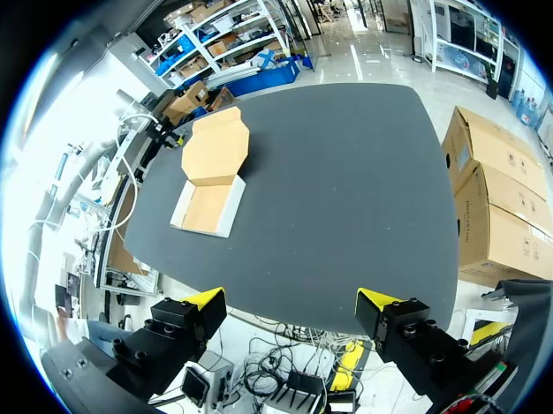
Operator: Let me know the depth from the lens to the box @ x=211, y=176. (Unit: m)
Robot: Roughly 0.463 m.
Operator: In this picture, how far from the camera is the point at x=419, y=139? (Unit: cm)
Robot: The depth is 32.6 cm.
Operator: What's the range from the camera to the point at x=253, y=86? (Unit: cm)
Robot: Looks like 216.4 cm.
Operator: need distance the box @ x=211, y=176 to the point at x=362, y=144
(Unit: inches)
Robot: It comes to 15.0 in.
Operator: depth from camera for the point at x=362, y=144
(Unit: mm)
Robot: That's 379 mm.
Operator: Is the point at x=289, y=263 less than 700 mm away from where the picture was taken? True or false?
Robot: true
